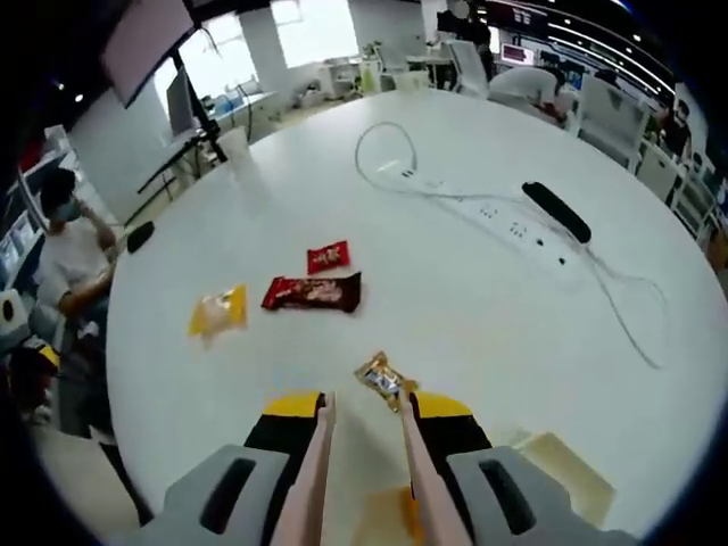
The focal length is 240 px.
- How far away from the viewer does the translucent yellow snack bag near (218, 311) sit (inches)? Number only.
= 8.3
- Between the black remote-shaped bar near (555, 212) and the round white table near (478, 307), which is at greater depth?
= black remote-shaped bar
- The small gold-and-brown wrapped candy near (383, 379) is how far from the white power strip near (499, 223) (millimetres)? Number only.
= 208
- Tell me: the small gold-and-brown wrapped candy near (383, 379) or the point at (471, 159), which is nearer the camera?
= small gold-and-brown wrapped candy near (383, 379)
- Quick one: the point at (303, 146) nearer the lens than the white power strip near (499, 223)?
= No
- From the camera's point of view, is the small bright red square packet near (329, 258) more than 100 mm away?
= Yes
